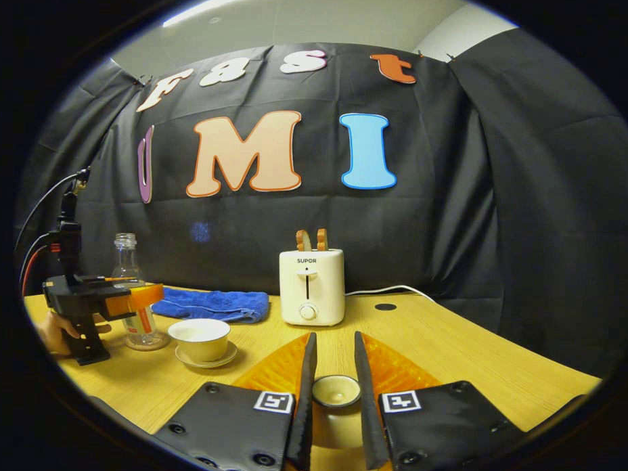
- What distance separates the spot at pixel (287, 89) from the camera?
- It's 0.612 meters away.
- Looking at this photo, what's the depth of the spot at pixel (409, 236)?
- Close to 0.588 meters.
- Give the depth of the spot at pixel (456, 227) relative to the camera.
- Approximately 0.552 meters.
- Is the spot at pixel (214, 168) more distant from the camera than 0.3 meters? Return a boolean.
- true
- What distance is the spot at pixel (440, 279) from the camera at?
- The camera is 0.584 meters from the spot at pixel (440, 279).
